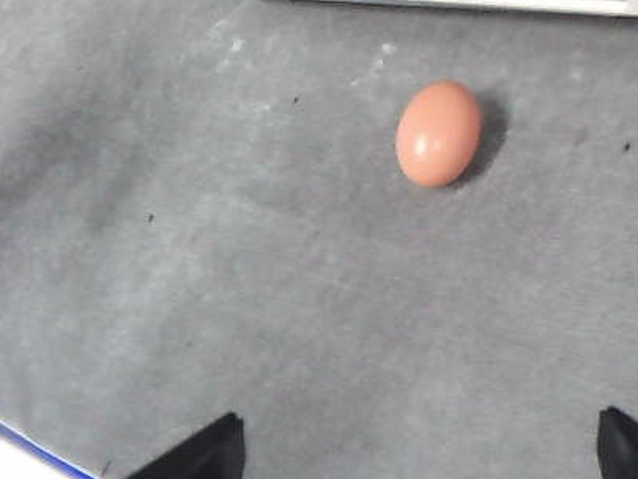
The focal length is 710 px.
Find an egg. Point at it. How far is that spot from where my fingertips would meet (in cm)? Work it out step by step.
Where the fingertips would meet: at (426, 433), depth ≈ 12.3 cm
Egg: at (441, 122), depth ≈ 36.1 cm
Forward = object depth - fingertip depth = 36.1 - 12.3 = 23.8 cm
Right of the fingertips ≈ 1.0 cm
Down from the fingertips ≈ -10.1 cm
Straight-line distance = √(forward² + right² + down²) = √(23.8² + 1.0² + (-10.1)²) = 25.9 cm
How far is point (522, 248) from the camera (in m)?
0.355
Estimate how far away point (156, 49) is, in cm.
53.2
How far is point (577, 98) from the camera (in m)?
0.377
